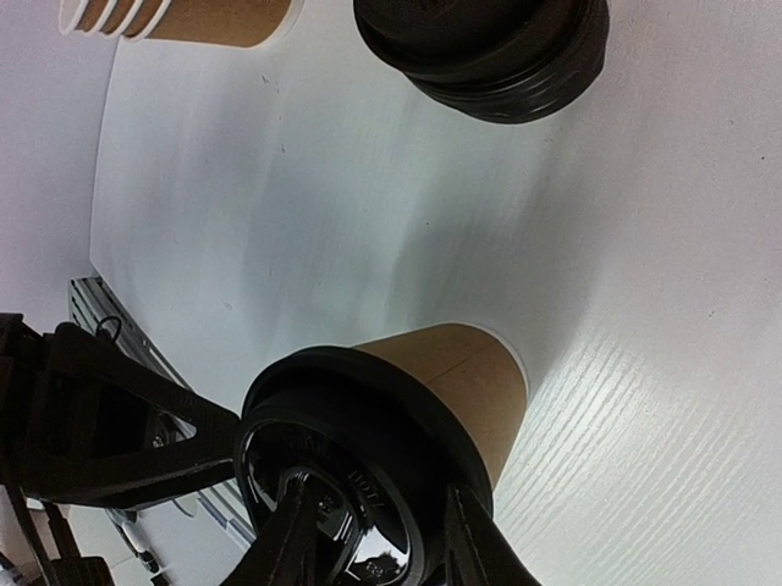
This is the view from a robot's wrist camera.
the small brown paper cup at pixel <495, 381> sideways correction (cm; positive means right) = 4.3
the small brown paper cup at pixel <495, 381> distance along gripper axis (cm) = 5.9
